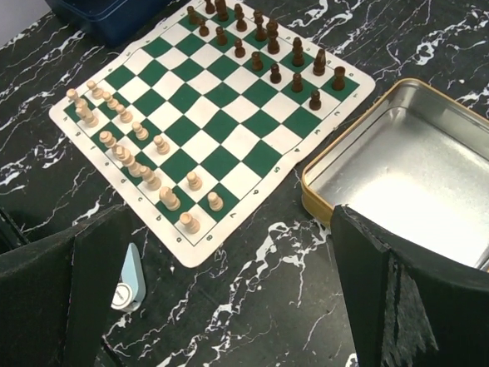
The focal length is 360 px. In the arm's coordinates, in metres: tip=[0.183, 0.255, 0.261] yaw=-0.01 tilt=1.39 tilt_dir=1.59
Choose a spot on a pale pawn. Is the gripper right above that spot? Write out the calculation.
Pale pawn: at (189, 221)
Going straight down, the gripper lands at: (278, 306)
Gap right in the picture: about -0.088 m
Gap up in the picture: about 0.084 m
Picture right, in the arm's axes = (cos(yaw), sin(yaw)) = (cos(-0.01), sin(-0.01)) = (1.000, -0.010)
Picture up, in the arm's axes = (-sin(yaw), cos(yaw)) = (0.010, 1.000)
Move = gap right * picture right + gap up * picture up = -0.088 * (1.000, -0.010) + 0.084 * (0.010, 1.000) = (-0.087, 0.085) m
Target = tip + move = (0.183, 0.255) + (-0.087, 0.085) = (0.096, 0.340) m
Length of the move = sqrt((-0.087)^2 + 0.085^2) = 0.122 m
Lined up (within 0.02 m)? 0.122 >= 0.02, so no
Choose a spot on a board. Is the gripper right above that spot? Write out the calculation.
Board: at (240, 127)
Going straight down, the gripper lands at: (278, 306)
Gap right in the picture: about -0.036 m
Gap up in the picture: about 0.218 m
Picture right, in the arm's axes = (cos(yaw), sin(yaw)) = (cos(-0.01), sin(-0.01)) = (1.000, -0.010)
Picture up, in the arm's axes = (-sin(yaw), cos(yaw)) = (0.010, 1.000)
Move = gap right * picture right + gap up * picture up = -0.036 * (1.000, -0.010) + 0.218 * (0.010, 1.000) = (-0.034, 0.218) m
Target = tip + move = (0.183, 0.255) + (-0.034, 0.218) = (0.149, 0.473) m
Length of the move = sqrt((-0.034)^2 + 0.218^2) = 0.221 m
Lined up (within 0.02 m)? 0.221 >= 0.02, so no
